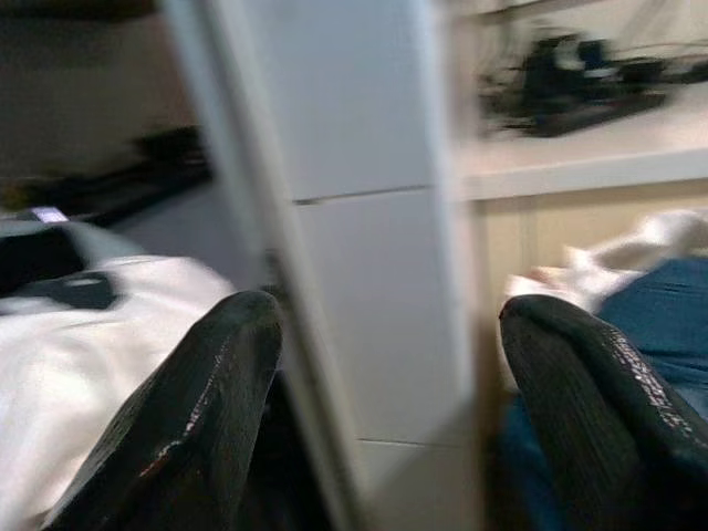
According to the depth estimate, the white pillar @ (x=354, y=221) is 38.7 cm from the camera.
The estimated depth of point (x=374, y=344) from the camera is 43.6 cm.
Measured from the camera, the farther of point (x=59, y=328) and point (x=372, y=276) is point (x=372, y=276).
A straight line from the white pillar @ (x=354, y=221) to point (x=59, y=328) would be 22.9 cm long.
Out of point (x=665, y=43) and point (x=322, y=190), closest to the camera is point (x=322, y=190).
